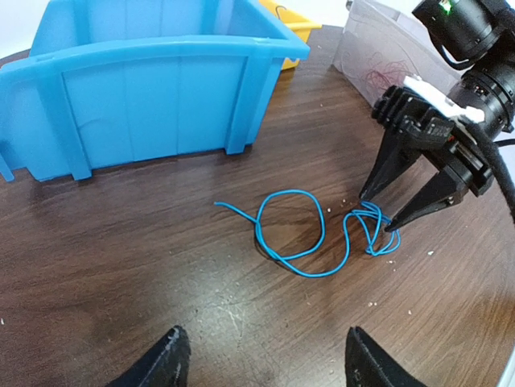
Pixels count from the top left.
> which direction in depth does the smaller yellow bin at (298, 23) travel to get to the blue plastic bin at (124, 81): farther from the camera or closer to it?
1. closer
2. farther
1.
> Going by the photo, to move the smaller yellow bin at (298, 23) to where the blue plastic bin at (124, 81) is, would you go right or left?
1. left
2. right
1.
